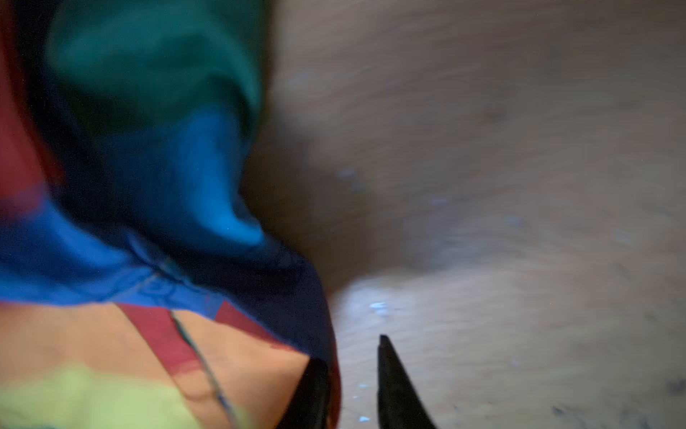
**Question:** Which would the camera see as farther away: the spot at x=617, y=403 or the spot at x=278, y=81?
**Answer:** the spot at x=617, y=403

**Question:** Estimate the camera's range to the spot at x=280, y=243. Give it in mm.
**Answer:** 116 millimetres

**Question:** I'd like the distance from the camera to the spot at x=475, y=121. Give it in mm.
**Answer:** 103 millimetres

